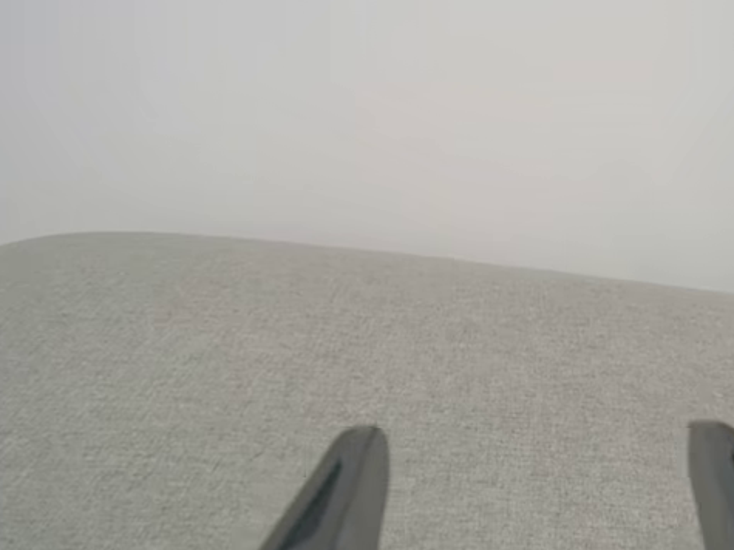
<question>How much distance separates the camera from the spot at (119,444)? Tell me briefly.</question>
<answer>The spot at (119,444) sits 33.7 centimetres from the camera.</answer>
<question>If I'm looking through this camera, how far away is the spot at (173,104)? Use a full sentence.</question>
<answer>Judging by eye, the spot at (173,104) is 70.9 centimetres from the camera.</answer>
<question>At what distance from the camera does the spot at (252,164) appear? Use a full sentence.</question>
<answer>The z-distance from the camera to the spot at (252,164) is 71.7 centimetres.</answer>
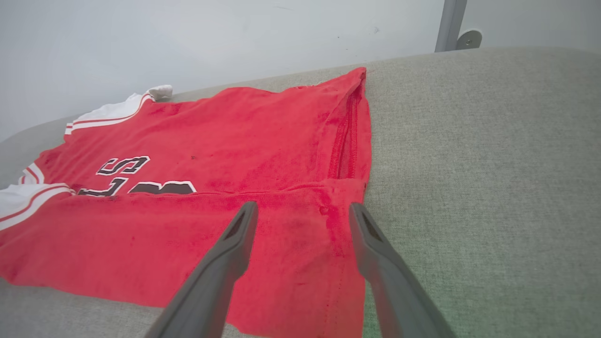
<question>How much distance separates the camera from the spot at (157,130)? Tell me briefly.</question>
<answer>The spot at (157,130) sits 27.2 centimetres from the camera.</answer>
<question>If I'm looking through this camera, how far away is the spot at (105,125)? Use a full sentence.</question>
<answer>Judging by eye, the spot at (105,125) is 31.6 centimetres from the camera.</answer>
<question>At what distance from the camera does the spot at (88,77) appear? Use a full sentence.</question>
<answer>The z-distance from the camera to the spot at (88,77) is 53.0 centimetres.</answer>
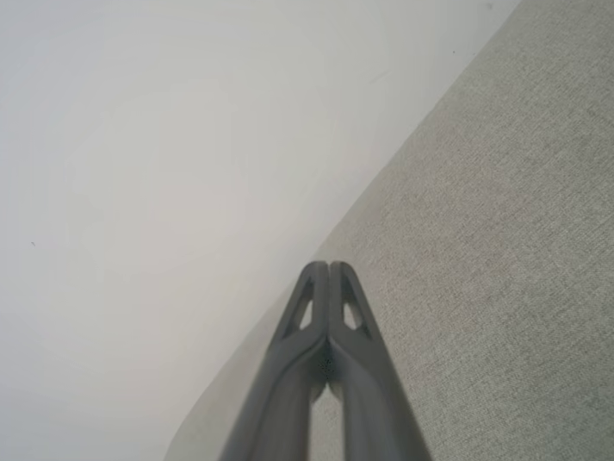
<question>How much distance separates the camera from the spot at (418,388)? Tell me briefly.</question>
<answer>The spot at (418,388) sits 24.0 centimetres from the camera.</answer>
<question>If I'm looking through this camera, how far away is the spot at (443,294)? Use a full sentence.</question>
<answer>Judging by eye, the spot at (443,294) is 25.5 centimetres from the camera.</answer>
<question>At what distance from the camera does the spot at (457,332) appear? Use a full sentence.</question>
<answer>The z-distance from the camera to the spot at (457,332) is 23.2 centimetres.</answer>
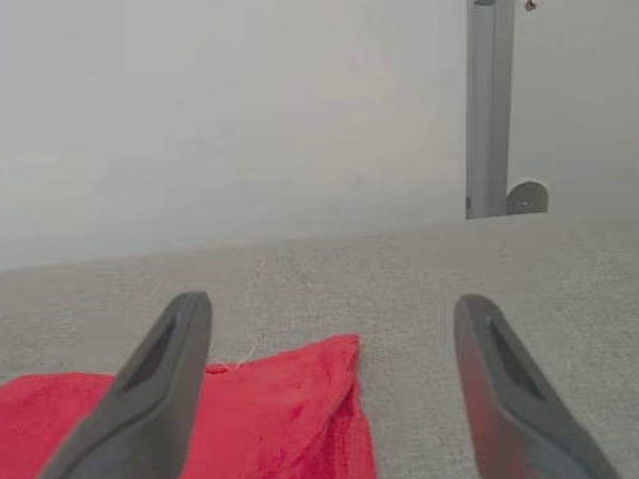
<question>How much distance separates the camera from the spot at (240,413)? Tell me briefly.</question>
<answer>The spot at (240,413) sits 26.8 centimetres from the camera.</answer>
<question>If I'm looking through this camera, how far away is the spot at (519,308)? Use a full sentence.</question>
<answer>Judging by eye, the spot at (519,308) is 30.6 centimetres from the camera.</answer>
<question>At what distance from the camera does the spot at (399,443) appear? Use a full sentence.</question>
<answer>The z-distance from the camera to the spot at (399,443) is 24.9 centimetres.</answer>
